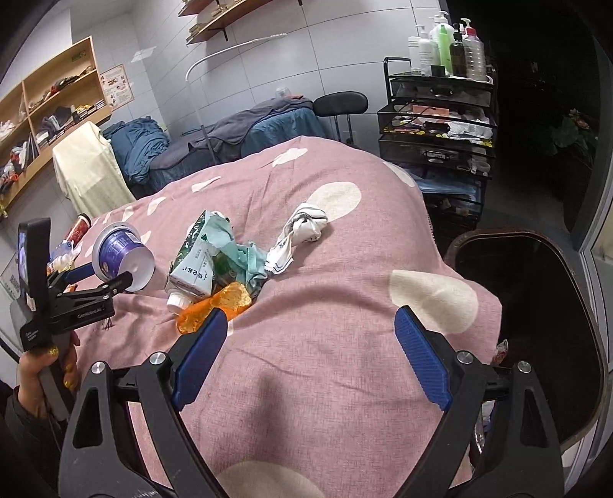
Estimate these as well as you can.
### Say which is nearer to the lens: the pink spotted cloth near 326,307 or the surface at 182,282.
pink spotted cloth near 326,307

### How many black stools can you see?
Just one.

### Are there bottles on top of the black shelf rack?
Yes, there are.

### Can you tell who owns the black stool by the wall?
No, I can't tell from the photo who owns it.

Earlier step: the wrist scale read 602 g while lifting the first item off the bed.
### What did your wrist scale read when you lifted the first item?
602 g

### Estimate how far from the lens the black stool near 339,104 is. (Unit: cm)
108.5

